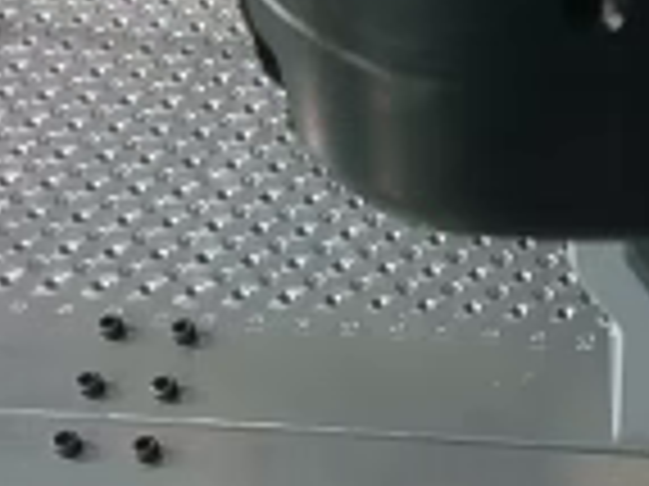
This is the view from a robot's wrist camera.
How far back from the lens is the spot at pixel (419,451)? Round it. Use a full sentence.
From where the picture was taken, the spot at pixel (419,451) is about 0.54 metres away.
The spot at pixel (374,342) is how far from the camera? Round it. Tell me briefly.
The depth of the spot at pixel (374,342) is 0.58 metres.
The spot at pixel (383,306) to the spot at pixel (419,451), how far? Round it. Use a full sentence.
The actual distance between the spot at pixel (383,306) and the spot at pixel (419,451) is close to 0.08 metres.
I wonder if the spot at pixel (38,297) is further away from the camera than the spot at pixel (319,474).
yep
